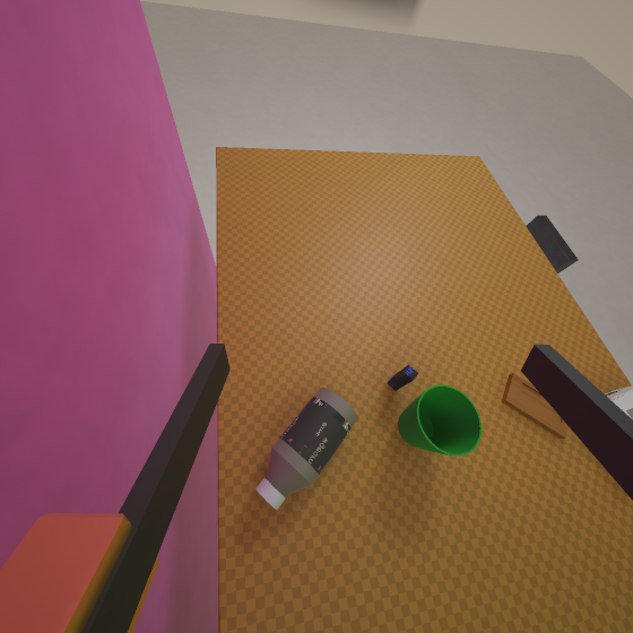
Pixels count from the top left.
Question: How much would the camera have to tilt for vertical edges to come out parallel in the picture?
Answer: 61 deg

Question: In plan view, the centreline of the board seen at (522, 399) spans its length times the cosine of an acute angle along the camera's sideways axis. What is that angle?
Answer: 33 deg

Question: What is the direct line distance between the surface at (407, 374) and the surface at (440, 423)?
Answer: 3 in

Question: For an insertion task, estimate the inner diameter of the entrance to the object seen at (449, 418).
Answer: 3 in

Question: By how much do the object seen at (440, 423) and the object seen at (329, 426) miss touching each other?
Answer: 2 in

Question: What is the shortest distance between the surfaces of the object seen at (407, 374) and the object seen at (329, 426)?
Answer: 3 in

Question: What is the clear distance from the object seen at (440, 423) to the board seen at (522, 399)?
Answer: 5 in

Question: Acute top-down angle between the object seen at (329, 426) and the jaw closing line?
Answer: 51 deg

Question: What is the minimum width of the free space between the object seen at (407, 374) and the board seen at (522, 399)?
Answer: 6 in

